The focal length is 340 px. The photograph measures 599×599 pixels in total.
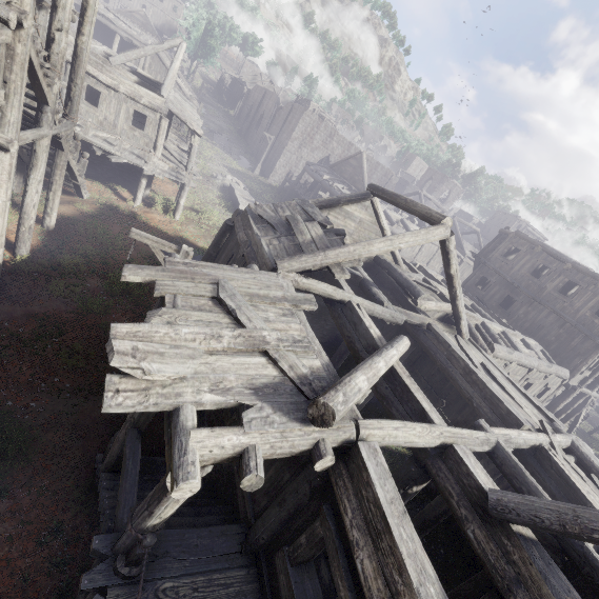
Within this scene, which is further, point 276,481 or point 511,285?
point 511,285

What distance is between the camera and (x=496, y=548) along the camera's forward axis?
5.07 meters

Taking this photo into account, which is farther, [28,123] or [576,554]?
[28,123]

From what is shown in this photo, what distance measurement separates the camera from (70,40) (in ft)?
56.0

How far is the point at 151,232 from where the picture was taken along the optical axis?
18.1 meters

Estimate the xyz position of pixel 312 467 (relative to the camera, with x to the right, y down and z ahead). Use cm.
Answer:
(20, 269, 528)

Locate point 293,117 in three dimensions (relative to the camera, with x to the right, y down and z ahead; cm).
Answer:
(-75, -2227, 4215)

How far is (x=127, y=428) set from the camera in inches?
264

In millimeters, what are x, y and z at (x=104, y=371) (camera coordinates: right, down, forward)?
(-5966, 2203, 10361)

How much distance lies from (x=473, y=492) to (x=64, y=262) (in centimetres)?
1471

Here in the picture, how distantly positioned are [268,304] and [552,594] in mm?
6283

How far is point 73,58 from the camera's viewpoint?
11.6m

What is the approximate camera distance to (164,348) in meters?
4.77

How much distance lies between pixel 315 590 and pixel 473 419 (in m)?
9.63

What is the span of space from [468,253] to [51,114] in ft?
133

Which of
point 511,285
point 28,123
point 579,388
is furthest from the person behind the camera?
point 511,285

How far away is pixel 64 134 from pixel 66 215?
473 centimetres

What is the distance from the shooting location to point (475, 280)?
990 inches

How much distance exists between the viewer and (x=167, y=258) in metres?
7.37

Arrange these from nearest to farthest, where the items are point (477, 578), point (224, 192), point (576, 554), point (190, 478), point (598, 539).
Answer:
point (190, 478) < point (598, 539) < point (576, 554) < point (477, 578) < point (224, 192)

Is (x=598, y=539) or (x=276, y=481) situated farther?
(x=276, y=481)

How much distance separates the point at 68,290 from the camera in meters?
12.2

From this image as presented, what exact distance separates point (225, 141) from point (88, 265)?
37.9 meters
